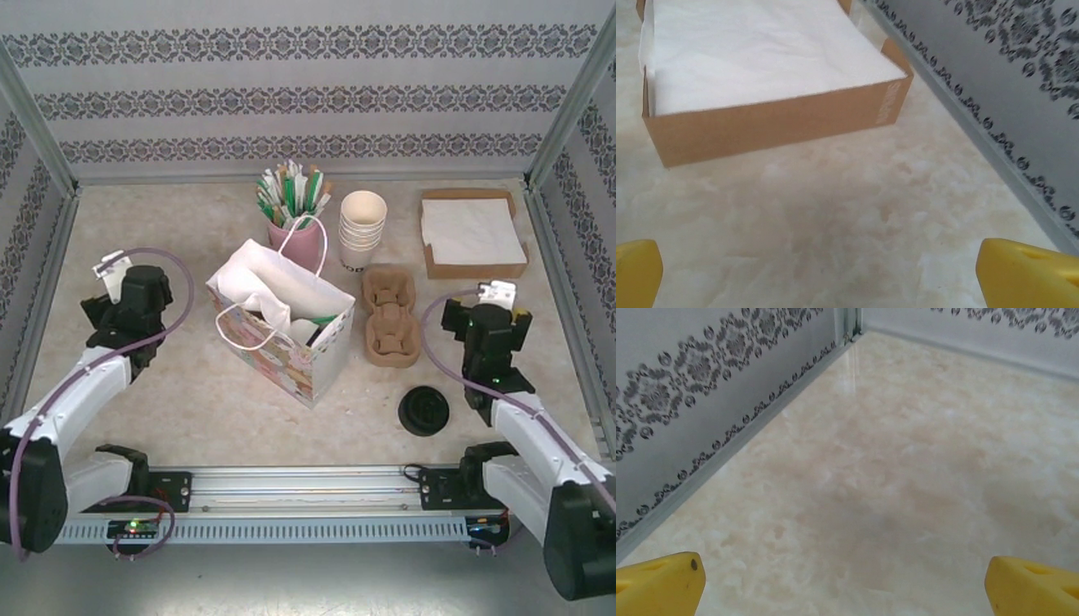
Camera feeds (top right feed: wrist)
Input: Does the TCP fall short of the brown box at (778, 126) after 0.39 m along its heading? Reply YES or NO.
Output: NO
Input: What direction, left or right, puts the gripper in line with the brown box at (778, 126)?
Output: Left
